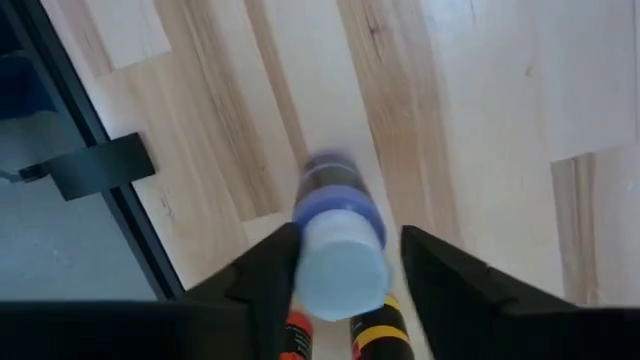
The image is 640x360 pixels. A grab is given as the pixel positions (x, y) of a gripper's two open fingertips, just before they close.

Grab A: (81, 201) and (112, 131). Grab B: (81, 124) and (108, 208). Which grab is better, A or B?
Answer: B

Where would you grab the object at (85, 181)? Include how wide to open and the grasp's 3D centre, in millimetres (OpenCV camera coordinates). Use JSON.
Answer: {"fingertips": [[75, 126], [116, 206]], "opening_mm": 49, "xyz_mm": [-127, -8, 183]}

